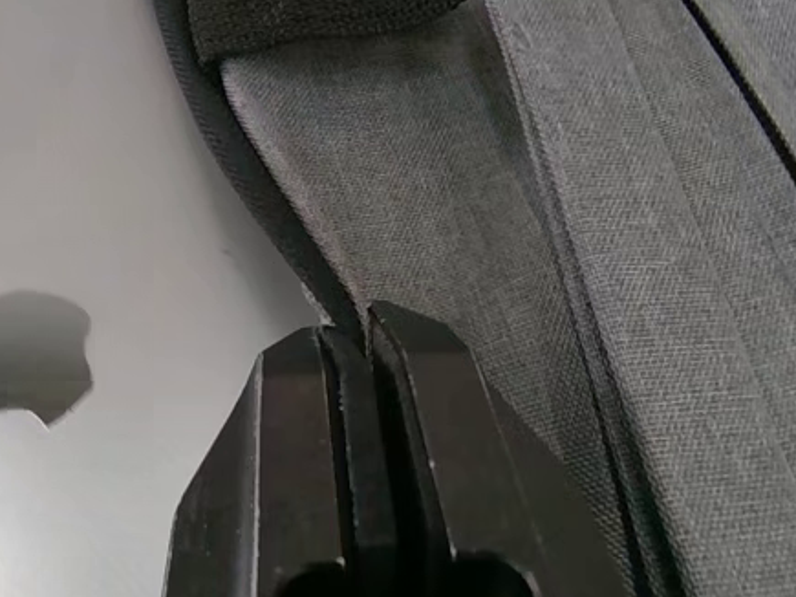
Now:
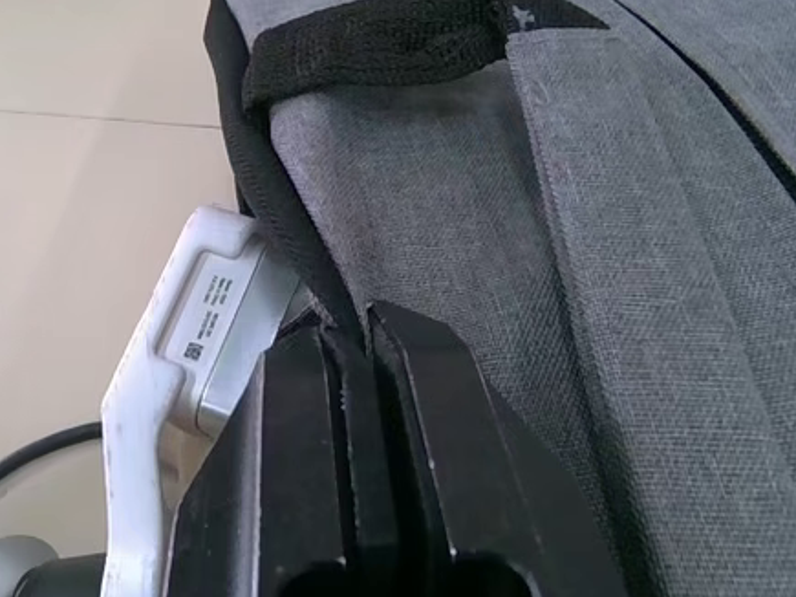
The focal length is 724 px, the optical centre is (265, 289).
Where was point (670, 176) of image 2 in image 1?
moved
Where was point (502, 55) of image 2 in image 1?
moved
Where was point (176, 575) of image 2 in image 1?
on the gripper
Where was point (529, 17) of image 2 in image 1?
moved
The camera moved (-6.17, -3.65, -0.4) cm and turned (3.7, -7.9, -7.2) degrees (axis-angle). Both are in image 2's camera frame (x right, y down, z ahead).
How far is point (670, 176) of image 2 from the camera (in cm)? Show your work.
Match in image 1: it moved, so can't triangulate
Estimated depth: about 10.2 cm
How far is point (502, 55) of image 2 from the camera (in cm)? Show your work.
Match in image 1: it moved, so can't triangulate
Estimated depth: about 12.3 cm
